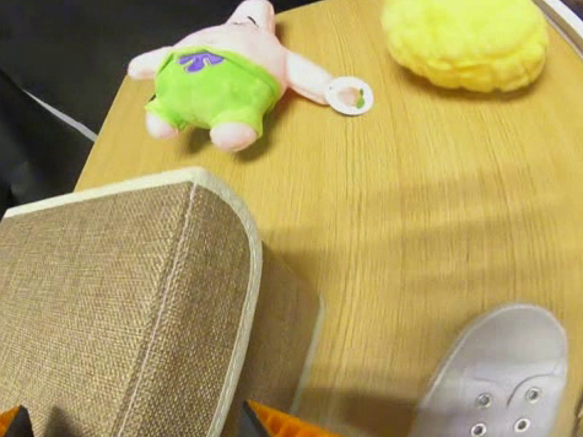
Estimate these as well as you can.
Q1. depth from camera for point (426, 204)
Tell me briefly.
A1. Point (426, 204) has a depth from the camera of 0.341 m.

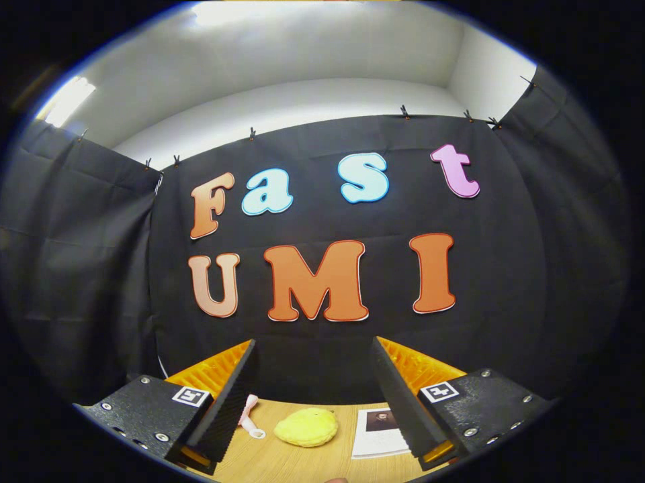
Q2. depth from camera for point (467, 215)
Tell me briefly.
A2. Point (467, 215) has a depth from the camera of 0.744 m.

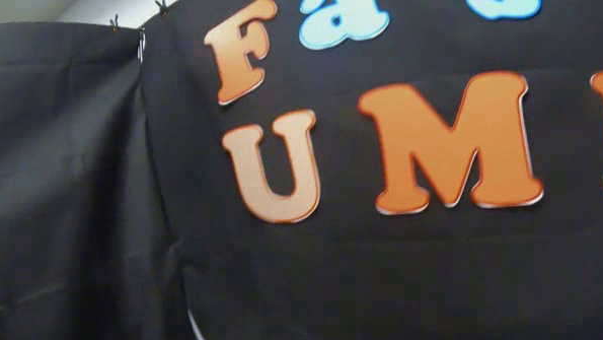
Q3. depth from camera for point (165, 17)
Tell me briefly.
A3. Point (165, 17) has a depth from the camera of 1.292 m.

